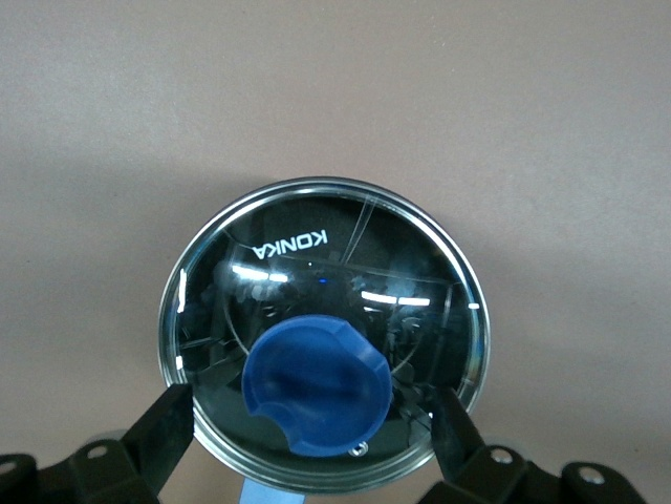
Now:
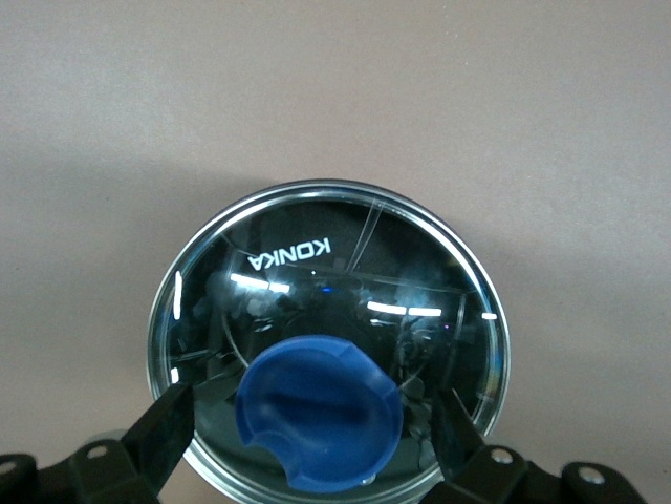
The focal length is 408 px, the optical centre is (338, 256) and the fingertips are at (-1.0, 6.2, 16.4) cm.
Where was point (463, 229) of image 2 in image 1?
[450, 224]
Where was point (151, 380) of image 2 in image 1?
[162, 363]
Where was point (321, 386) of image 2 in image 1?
[320, 361]
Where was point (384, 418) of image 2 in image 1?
[375, 389]
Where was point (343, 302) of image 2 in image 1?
[338, 291]
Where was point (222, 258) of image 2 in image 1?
[226, 250]
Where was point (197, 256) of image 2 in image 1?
[203, 249]
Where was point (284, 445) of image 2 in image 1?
[286, 415]
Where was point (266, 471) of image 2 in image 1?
[268, 449]
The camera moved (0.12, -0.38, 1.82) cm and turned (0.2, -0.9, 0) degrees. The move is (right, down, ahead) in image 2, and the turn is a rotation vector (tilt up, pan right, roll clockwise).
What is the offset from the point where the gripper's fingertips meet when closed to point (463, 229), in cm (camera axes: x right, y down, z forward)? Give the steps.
Same point in image 1: (450, 224)
Lens distortion: small
With the camera's turn undone = (450, 224) rotated by (-0.2, 0.9, 0) degrees = (457, 225)
Disparity in x = 457 - 463 = -6 px, too small to triangulate
Depth by eye ≈ 26.6 cm
Right of the camera = (x - centre x) · depth / focal length = (463 - 338) · 26.6 / 408 = 8.1 cm
Down from the camera = (y - centre y) · depth / focal length = (229 - 256) · 26.6 / 408 = -1.8 cm
Offset = (right, down, depth) - fingertips = (8.1, -1.8, 26.6) - (-1.0, 6.2, 16.4) = (9.1, -8.0, 10.2) cm
Between the fingers? no
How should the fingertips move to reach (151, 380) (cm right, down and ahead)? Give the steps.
Same point in image 1: (162, 363)
Lens distortion: small
With the camera's turn undone = (162, 363) rotated by (-0.2, 0.9, 0) degrees = (169, 364)
Disparity in x = 169 - 151 = 18 px
Pixels from centre = 169 - 338 = -169 px
Depth = (focal length · move right - pixels from centre · move ahead) / disparity = (408 · 0.12 - (-169) · 1.82) / 18 = (48.96 - (-307.58)) / 18 = 356.54 / 18 = 19.8 cm
Right of the camera = (x - centre x) · depth / focal length = (151 - 338) · 19.8 / 408 = -9.1 cm
Down from the camera = (y - centre y) · depth / focal length = (380 - 256) · 19.8 / 408 = 6.0 cm
Offset = (right, down, depth) - fingertips = (-9.1, 6.0, 19.8) - (-1.0, 6.2, 16.4) = (-8.1, -0.2, 3.4) cm
Between the fingers? no
